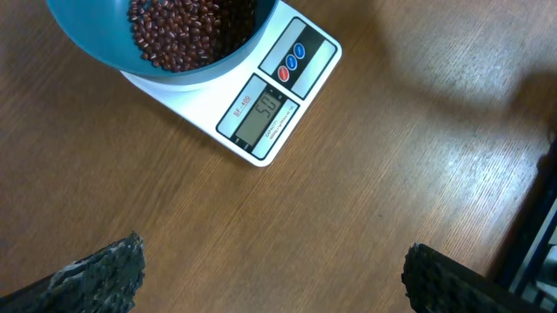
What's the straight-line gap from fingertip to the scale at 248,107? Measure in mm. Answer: 199
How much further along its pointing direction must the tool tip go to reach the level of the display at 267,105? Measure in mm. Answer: 200
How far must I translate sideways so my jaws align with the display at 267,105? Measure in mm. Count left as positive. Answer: +11
